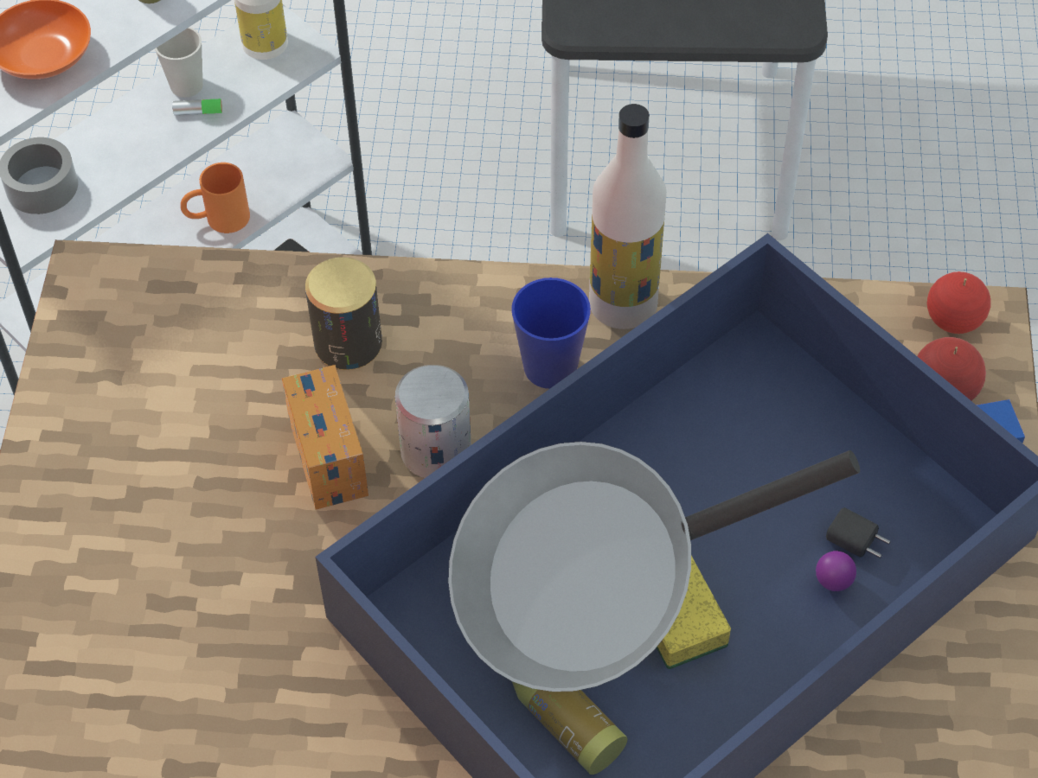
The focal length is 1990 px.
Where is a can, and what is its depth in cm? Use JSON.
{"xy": [432, 417], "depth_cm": 197.8}
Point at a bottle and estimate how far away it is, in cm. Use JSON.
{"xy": [575, 725], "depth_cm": 185.1}
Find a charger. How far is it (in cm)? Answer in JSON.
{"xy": [854, 533], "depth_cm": 199.6}
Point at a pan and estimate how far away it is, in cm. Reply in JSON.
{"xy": [587, 560], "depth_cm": 189.8}
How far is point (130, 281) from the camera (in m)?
2.22
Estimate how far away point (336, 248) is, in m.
3.38
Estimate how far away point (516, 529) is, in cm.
193.4
